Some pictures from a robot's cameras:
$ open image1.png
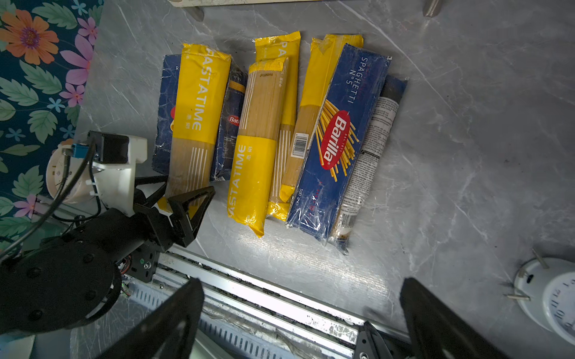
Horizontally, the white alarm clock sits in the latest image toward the right.
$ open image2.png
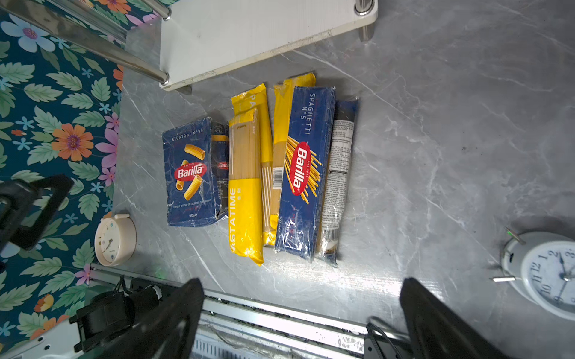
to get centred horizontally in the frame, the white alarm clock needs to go right.
